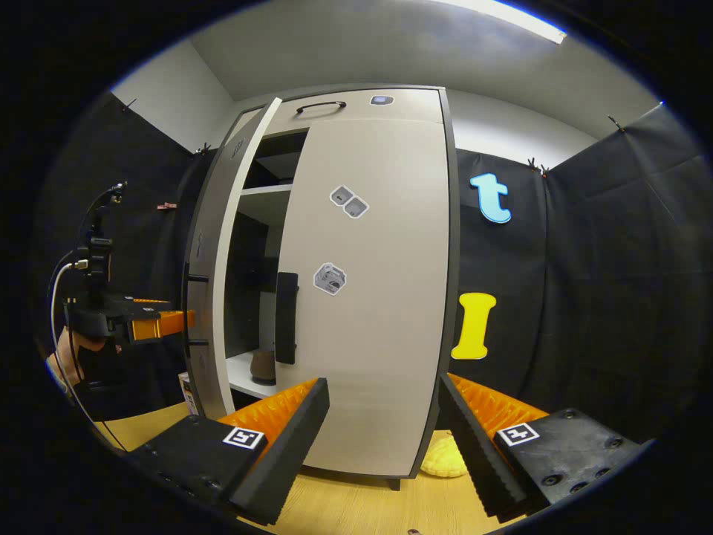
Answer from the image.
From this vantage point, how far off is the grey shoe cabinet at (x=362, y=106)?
About 41 centimeters.
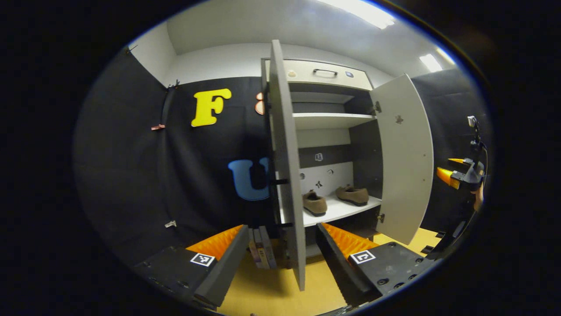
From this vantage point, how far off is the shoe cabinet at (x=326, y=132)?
About 77 centimeters.
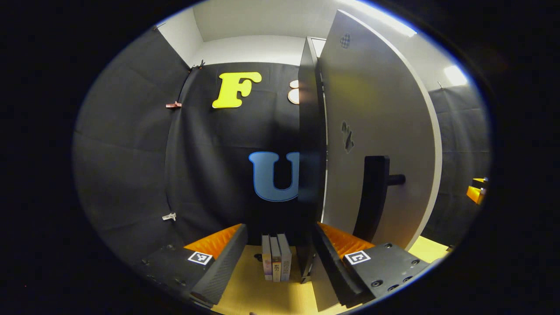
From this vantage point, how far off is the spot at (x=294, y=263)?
About 56 centimeters.
